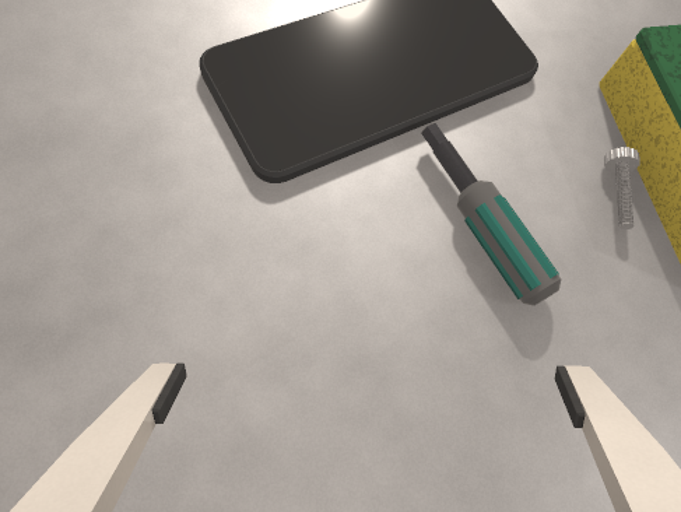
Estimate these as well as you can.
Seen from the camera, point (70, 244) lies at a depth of 20.9 cm.
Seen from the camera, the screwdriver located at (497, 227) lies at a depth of 20.8 cm.
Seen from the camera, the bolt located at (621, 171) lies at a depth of 23.3 cm.
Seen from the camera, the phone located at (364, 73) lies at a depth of 24.0 cm.
